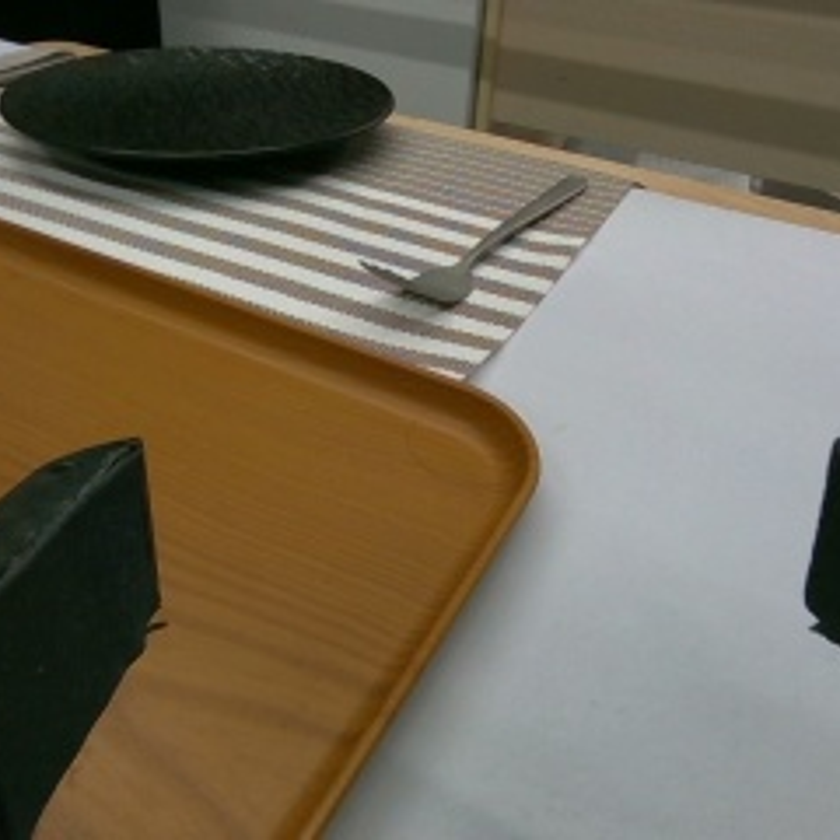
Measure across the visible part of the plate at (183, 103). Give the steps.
Actual size ≈ 20.2 cm
Edge pixels: (1, 105), (393, 105)
Size in pixels = 393 - 1 = 392 px
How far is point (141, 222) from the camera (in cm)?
33.3
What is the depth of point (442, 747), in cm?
15.1
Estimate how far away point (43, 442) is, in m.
0.209
